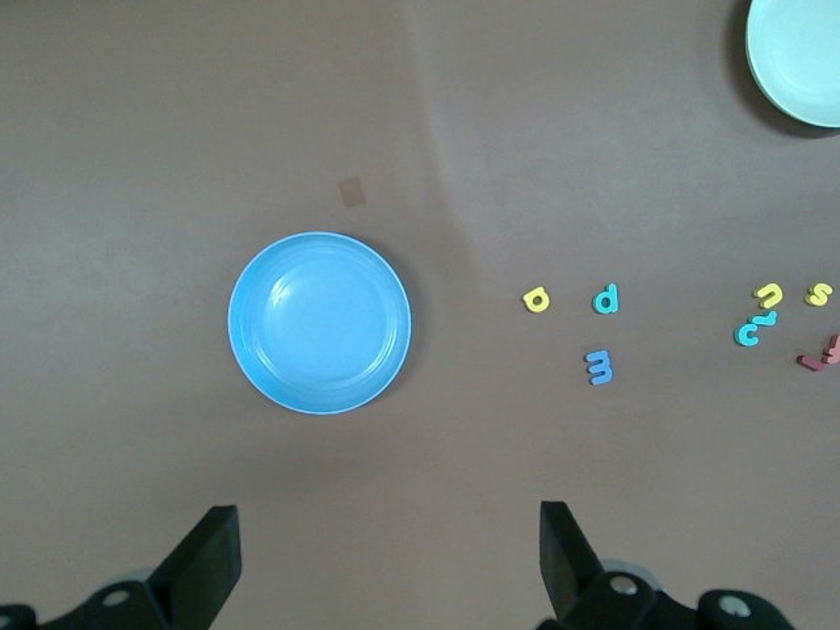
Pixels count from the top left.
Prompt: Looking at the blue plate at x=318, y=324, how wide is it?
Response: around 19.8 centimetres

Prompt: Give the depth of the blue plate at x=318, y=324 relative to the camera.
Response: around 56.7 centimetres

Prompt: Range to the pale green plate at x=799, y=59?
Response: around 52.9 centimetres

